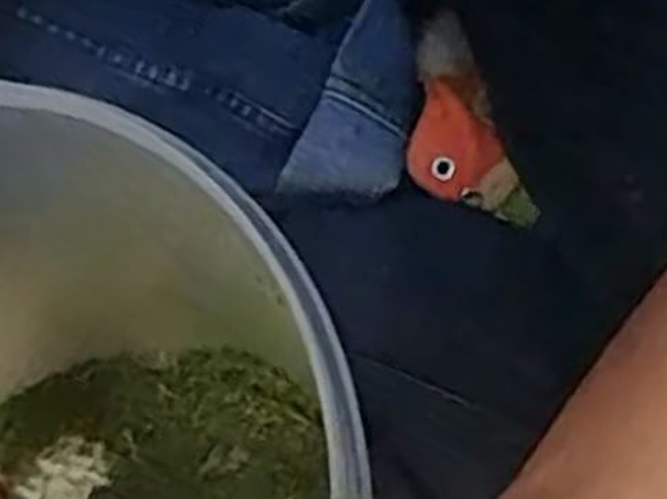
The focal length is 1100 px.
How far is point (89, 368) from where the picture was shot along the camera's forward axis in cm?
60.9

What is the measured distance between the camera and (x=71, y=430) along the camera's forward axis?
60.2 centimetres

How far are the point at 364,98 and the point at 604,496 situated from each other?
279 mm

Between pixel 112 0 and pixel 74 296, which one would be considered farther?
pixel 74 296

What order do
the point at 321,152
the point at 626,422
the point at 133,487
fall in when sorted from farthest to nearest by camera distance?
the point at 133,487
the point at 321,152
the point at 626,422

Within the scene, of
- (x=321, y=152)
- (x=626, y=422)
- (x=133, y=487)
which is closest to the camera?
(x=626, y=422)

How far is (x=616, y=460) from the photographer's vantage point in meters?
0.269

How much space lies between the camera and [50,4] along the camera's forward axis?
0.499 m

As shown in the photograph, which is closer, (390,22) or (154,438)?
(390,22)

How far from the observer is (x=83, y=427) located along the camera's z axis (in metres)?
0.602

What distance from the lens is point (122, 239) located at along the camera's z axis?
24.15 inches

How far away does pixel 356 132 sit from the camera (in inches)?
19.61

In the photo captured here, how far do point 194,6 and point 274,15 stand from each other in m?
0.037

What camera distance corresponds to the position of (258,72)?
515 mm

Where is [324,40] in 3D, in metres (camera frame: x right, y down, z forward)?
(-0.004, -0.099, 0.519)

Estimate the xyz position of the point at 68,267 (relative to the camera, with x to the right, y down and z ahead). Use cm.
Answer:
(-13.9, 0.9, 60.7)

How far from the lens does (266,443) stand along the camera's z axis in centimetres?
55.4

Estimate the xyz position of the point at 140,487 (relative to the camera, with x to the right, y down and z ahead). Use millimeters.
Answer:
(-96, 119, 584)

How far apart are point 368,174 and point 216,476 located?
0.567 ft

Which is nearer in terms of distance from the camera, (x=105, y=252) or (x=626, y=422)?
(x=626, y=422)

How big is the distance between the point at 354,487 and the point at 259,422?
24.7 centimetres

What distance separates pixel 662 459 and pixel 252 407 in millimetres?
319

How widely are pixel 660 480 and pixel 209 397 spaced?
13.68 inches
